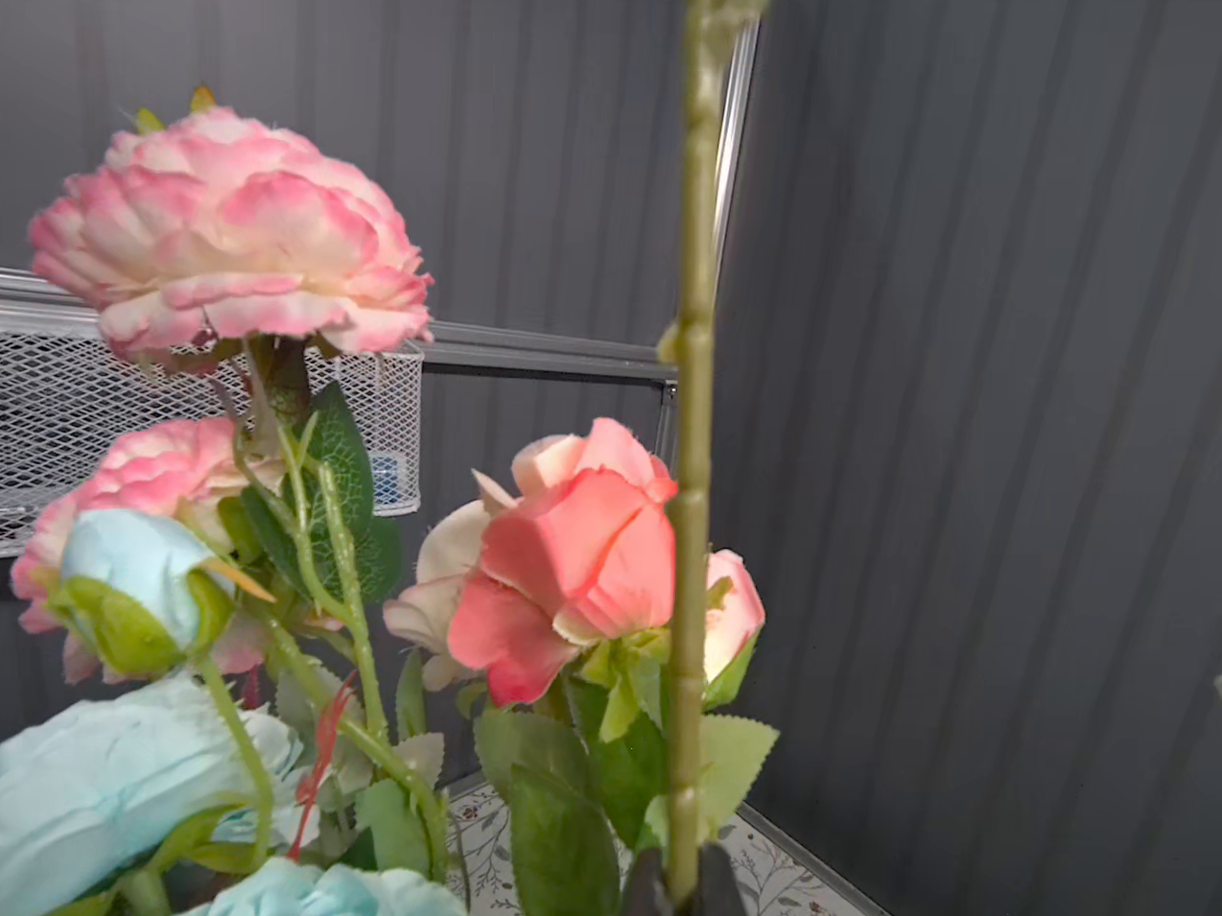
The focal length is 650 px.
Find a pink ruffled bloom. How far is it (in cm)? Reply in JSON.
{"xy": [220, 234], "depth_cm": 13.5}
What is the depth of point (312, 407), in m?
0.18
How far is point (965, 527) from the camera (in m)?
0.60
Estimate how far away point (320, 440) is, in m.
0.19
